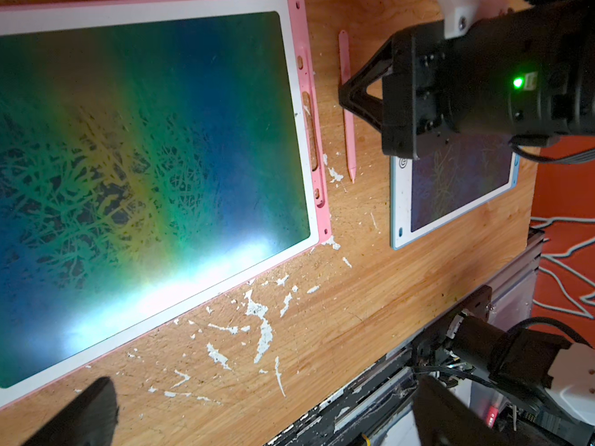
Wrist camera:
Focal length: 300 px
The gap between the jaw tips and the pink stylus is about 25.6 cm.
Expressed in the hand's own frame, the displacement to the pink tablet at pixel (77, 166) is 10.7 cm left, 3.8 cm up and 10.5 cm forward.
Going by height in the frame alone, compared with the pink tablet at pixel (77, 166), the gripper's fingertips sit lower.
